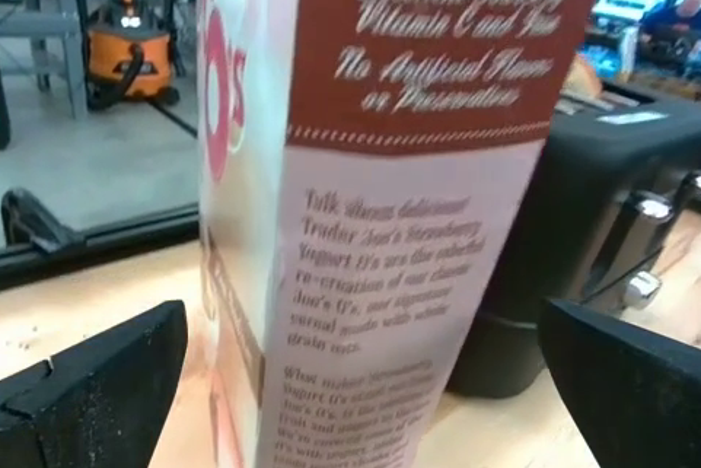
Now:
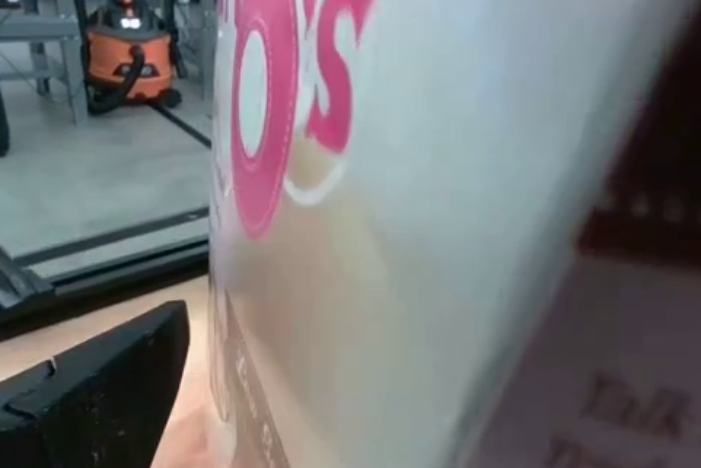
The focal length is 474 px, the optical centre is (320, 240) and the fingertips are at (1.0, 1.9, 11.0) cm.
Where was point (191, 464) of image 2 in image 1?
[195, 369]
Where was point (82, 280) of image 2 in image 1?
[107, 235]
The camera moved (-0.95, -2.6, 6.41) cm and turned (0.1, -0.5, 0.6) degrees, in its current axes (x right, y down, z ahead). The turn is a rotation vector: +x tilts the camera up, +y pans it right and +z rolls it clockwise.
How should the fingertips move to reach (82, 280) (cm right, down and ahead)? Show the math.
Same point in image 1: (107, 235)
Lens distortion: small
Without the rotation = (107, 235) rotated by (-0.1, 0.5, -0.6) degrees = (112, 238)
Disparity in y = 238 - 280 = -42 px
Pixels from centre = 238 - 240 = -2 px
Depth = (focal length × move down - pixels from centre × move ahead) / disparity = (474 × (-2.6) - (-2) × 6.41) / (-42) = (-1232.4 - (-12.82)) / (-42) = -1219.58 / (-42) = 29.0 cm
Right of the camera = (x - centre x) × depth / focal length = (82 - 320) × 29.0 / 474 = -14.6 cm
Down from the camera = (y - centre y) × depth / focal length = (280 - 240) × 29.0 / 474 = 2.4 cm
Offset = (right, down, depth) - fingertips = (-14.6, 2.4, 29.0) - (1.0, 1.9, 11.0) = (-15.6, 0.5, 18.0) cm
Would the fingertips close on that exact spot? no
